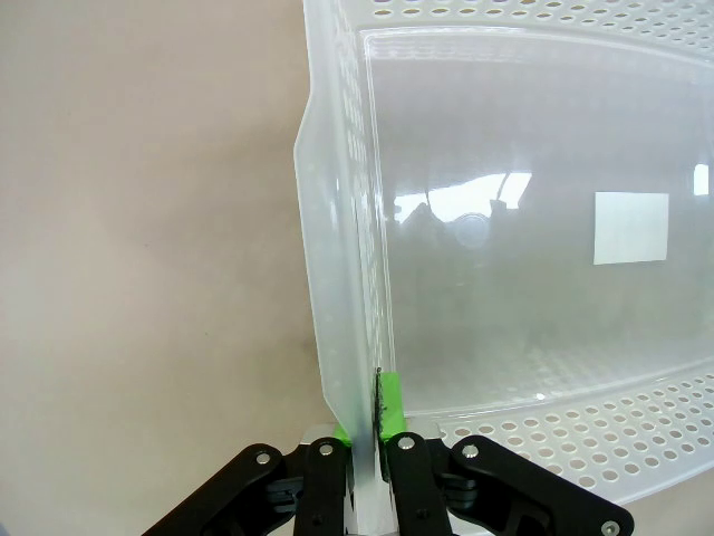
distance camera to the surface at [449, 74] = 15 cm
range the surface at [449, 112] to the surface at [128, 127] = 15 cm
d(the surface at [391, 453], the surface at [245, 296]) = 11 cm
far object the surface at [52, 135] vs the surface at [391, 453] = the surface at [52, 135]
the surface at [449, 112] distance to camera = 16 cm
